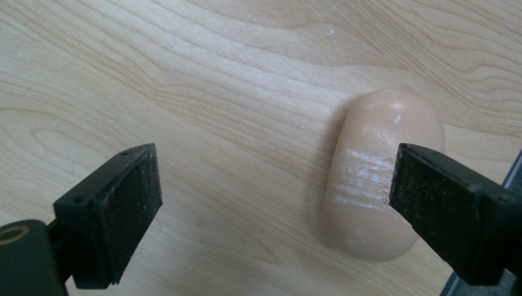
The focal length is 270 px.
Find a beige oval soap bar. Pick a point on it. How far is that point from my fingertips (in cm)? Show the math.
Where the fingertips would meet: at (281, 168), depth: about 11.2 cm
Beige oval soap bar: at (392, 119), depth: about 13.2 cm
Ahead = object depth - fingertip depth = 13.2 - 11.2 = 2.0 cm
Right of the fingertips: about 5.7 cm
Down from the fingertips: about -2.3 cm
Straight-line distance = sqrt(ahead^2 + right^2 + down^2) = sqrt(2.0^2 + 5.7^2 + (-2.3)^2) = 6.5 cm
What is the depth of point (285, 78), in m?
0.15
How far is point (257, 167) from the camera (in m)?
0.15
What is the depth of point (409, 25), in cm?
15.3
